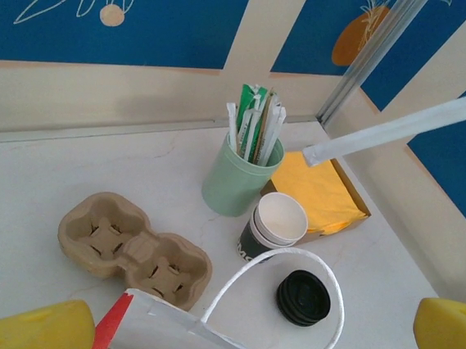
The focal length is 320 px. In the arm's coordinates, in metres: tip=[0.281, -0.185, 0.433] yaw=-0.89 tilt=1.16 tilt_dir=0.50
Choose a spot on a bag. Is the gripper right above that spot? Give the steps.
Bag: pixel (198, 348)
Where the gripper would land: below the picture
Gap right in the picture ≈ 0.041 m
Gap up in the picture ≈ 0.046 m
Picture right, in the arm's axes = (cos(yaw), sin(yaw)) = (cos(-0.89), sin(-0.89)) = (0.629, -0.777)
Picture up, in the arm's axes = (-sin(yaw), cos(yaw)) = (0.777, 0.629)
Move = gap right × picture right + gap up × picture up = 0.041 × (0.629, -0.777) + 0.046 × (0.777, 0.629) = (0.062, -0.003) m
Target = tip + move = (0.281, -0.185) + (0.062, -0.003) = (0.343, -0.188) m
Length of the move = √(0.062² + (-0.003)²) = 0.062 m
Lined up (within 0.02 m)? 0.062 ≥ 0.02, so no
